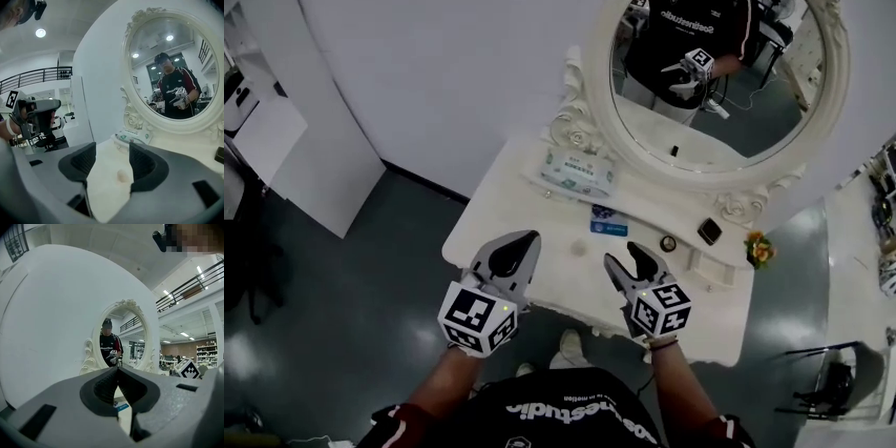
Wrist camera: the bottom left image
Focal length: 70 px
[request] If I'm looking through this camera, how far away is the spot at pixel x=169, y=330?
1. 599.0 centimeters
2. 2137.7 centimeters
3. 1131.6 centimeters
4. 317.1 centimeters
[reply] 4. 317.1 centimeters
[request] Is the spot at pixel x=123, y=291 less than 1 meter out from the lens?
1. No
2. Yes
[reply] 2. Yes
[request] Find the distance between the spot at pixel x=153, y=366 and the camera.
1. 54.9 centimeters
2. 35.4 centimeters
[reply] 1. 54.9 centimeters
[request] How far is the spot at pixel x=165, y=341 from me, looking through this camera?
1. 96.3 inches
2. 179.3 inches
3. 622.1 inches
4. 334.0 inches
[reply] 2. 179.3 inches
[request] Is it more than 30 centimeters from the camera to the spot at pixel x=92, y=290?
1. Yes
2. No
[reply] 1. Yes
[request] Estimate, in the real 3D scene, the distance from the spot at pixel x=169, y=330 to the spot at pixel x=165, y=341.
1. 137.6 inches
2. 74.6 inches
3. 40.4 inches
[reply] 2. 74.6 inches
